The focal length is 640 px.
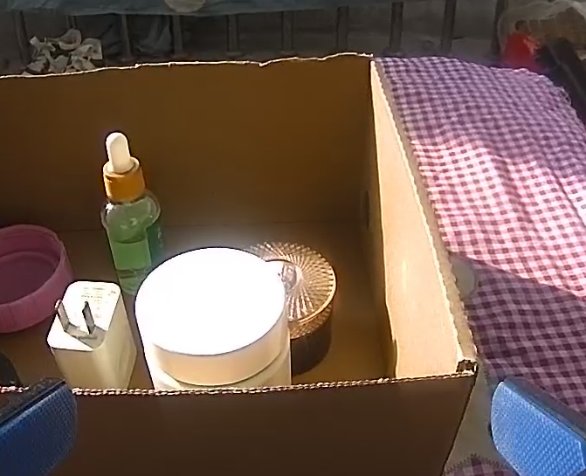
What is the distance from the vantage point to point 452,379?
182mm

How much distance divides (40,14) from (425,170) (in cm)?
141.5

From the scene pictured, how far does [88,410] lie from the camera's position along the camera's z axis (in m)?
0.18

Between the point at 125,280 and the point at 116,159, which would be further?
the point at 125,280

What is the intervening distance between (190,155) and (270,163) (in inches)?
1.79

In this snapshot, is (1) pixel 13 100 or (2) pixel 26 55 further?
(2) pixel 26 55

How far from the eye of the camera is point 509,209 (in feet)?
1.35

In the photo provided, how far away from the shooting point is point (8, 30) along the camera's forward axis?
61.31 inches

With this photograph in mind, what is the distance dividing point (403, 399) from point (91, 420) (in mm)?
93

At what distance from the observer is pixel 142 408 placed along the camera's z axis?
0.595ft

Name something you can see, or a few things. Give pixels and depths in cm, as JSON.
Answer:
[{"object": "purple checked cloth", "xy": [553, 227], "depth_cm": 40.0}]

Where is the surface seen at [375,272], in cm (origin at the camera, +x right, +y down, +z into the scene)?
(4.3, 1.8, 34.2)

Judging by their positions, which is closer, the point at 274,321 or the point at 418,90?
the point at 274,321

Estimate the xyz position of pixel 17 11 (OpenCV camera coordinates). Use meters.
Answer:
(-0.714, -0.584, 1.516)

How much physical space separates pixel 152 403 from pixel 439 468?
10.6 centimetres

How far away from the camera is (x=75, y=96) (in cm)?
34.1

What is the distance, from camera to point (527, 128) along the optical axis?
479 mm

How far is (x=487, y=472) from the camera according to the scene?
0.882 ft
